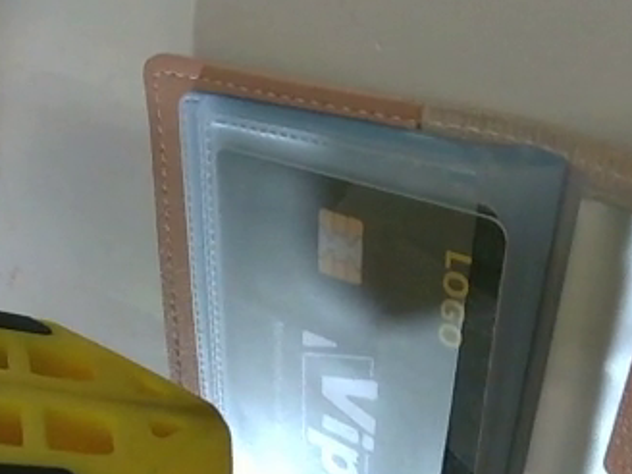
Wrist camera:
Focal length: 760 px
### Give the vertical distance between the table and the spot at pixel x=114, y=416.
4.6 centimeters

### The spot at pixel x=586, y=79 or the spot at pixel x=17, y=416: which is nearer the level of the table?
the spot at pixel x=586, y=79

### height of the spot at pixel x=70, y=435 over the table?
5.3 centimeters

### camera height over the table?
10.3 centimeters

